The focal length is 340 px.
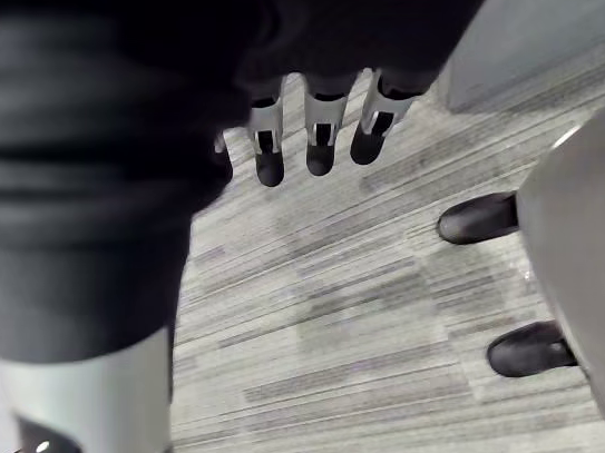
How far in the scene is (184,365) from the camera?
78.2 cm

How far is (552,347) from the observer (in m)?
0.530

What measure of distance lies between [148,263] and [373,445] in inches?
28.11

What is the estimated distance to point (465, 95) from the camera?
556 mm

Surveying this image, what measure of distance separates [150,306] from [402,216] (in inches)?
23.23

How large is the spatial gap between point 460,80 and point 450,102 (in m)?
0.043

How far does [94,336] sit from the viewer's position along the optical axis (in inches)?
2.24

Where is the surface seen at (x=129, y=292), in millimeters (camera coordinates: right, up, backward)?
(-31, -12, -59)

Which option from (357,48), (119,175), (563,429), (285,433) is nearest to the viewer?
(119,175)

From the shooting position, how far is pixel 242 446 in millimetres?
725

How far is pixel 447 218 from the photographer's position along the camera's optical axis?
0.585m

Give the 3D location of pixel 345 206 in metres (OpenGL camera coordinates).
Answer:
(0.082, 0.038, -0.649)

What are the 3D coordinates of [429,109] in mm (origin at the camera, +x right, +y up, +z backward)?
(217, 200, -603)

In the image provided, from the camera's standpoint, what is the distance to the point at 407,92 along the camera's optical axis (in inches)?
4.88

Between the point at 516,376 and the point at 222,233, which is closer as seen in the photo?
the point at 516,376

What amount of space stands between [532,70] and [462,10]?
59.1cm

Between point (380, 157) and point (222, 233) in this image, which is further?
point (222, 233)

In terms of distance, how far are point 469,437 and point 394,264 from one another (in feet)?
1.028

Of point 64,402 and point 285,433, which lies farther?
point 285,433

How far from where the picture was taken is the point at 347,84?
0.443 feet

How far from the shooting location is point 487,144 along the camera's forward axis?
0.572 meters

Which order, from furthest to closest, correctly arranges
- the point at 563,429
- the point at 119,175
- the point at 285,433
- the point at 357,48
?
1. the point at 285,433
2. the point at 563,429
3. the point at 357,48
4. the point at 119,175

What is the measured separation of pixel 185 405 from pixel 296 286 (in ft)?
1.387
